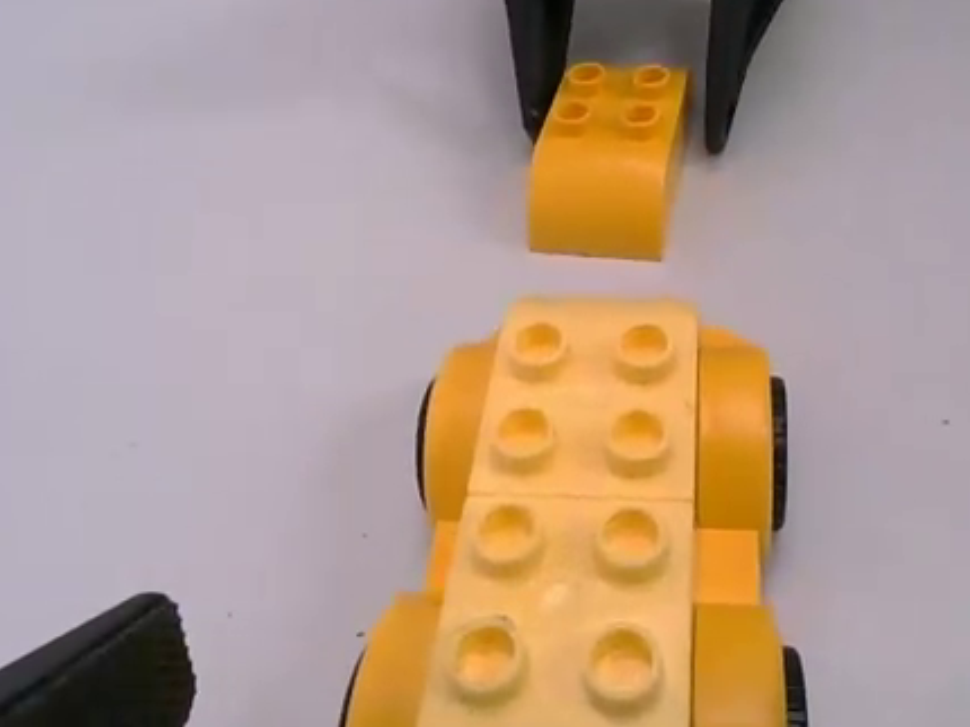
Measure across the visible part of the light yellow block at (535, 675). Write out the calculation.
Physical span ≈ 3.2 cm
Edge pixels: (429, 673), (691, 678)
Apparent span = √((691 - 429)² + (678 - 673)²) = 262 px
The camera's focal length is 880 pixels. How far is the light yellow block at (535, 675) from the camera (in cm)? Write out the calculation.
Depth = focal length · physical span / apparent span = 880 · 3.2 / 262 = 10.7 cm
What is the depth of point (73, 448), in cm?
18.3
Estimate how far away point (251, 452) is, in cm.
17.9
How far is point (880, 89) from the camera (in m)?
0.245
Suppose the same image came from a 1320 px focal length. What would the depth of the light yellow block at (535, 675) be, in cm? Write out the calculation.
Depth = focal length · physical span / apparent span = 1320 · 3.2 / 262 = 16.1 cm
